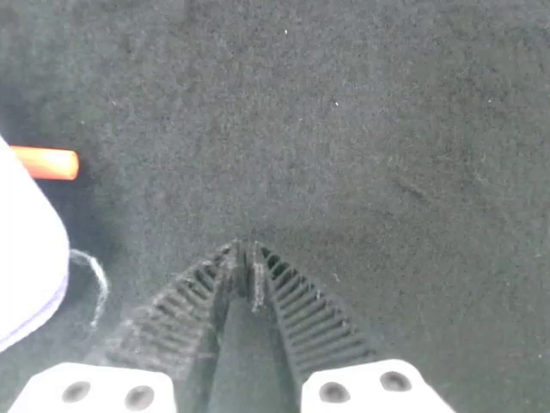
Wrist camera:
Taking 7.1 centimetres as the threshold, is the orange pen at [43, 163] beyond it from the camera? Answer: yep
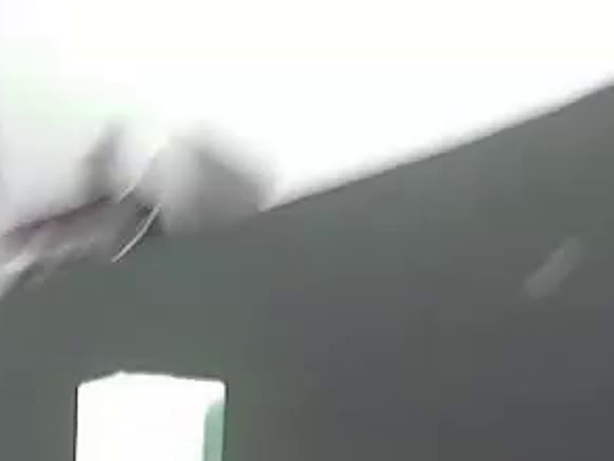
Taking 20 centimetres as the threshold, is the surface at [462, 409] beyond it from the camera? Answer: yep
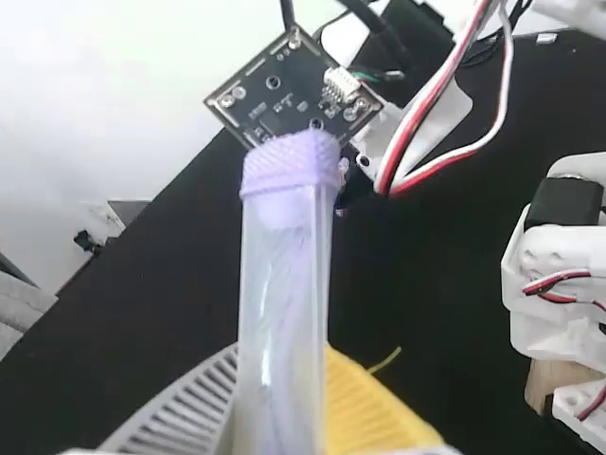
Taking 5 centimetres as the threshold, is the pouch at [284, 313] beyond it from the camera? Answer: yep
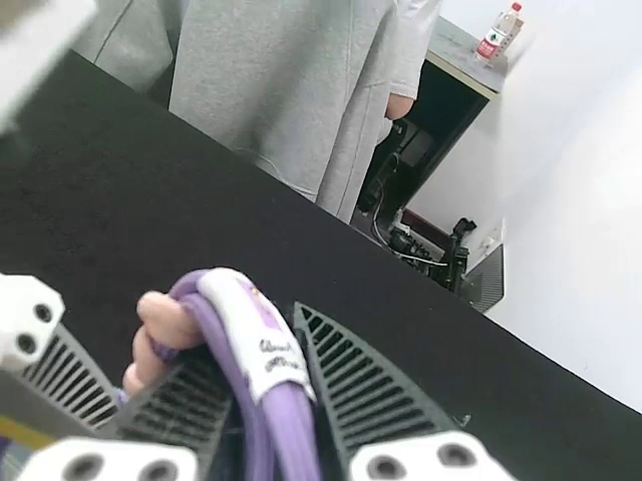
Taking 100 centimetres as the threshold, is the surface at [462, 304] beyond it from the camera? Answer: nope
